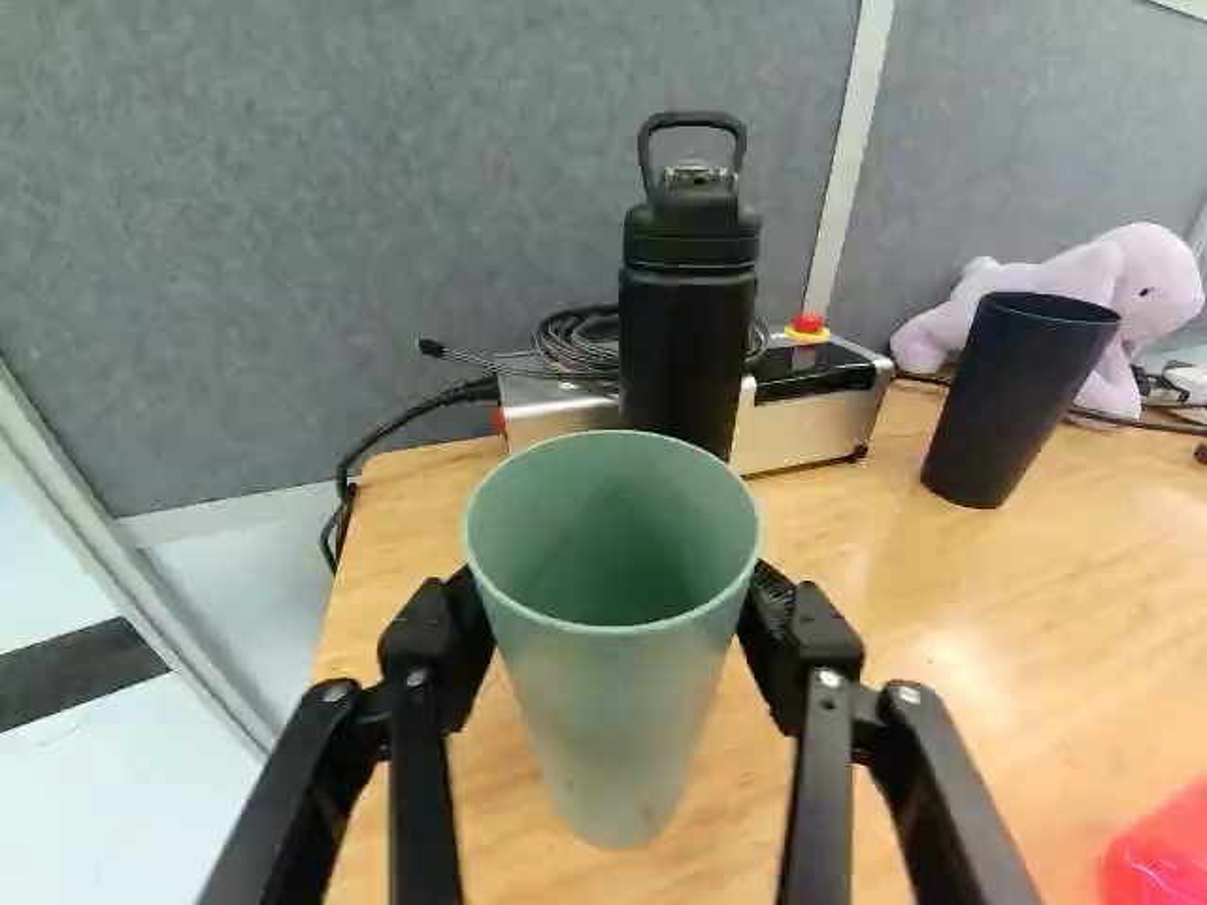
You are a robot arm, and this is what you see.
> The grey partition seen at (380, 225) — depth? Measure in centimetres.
The camera is 41 centimetres from the grey partition seen at (380, 225).
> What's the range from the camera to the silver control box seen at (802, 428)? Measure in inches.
The silver control box seen at (802, 428) sits about 16 inches away.
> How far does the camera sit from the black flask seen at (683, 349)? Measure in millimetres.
233 millimetres.
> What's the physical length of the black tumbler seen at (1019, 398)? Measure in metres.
Estimated 0.18 metres.
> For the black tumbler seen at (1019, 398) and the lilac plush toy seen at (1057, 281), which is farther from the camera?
I'd go with the lilac plush toy.
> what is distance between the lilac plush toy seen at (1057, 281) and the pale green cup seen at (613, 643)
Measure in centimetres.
That's roughly 64 centimetres.
